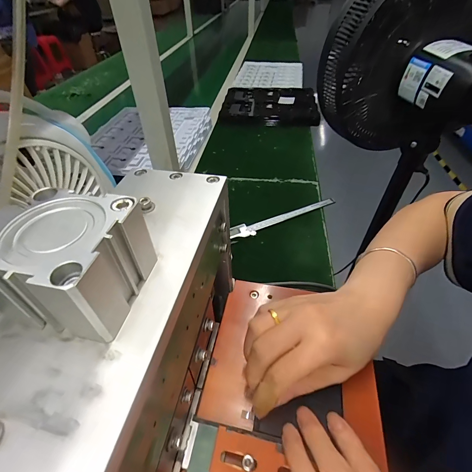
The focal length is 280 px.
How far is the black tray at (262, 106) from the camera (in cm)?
94.9
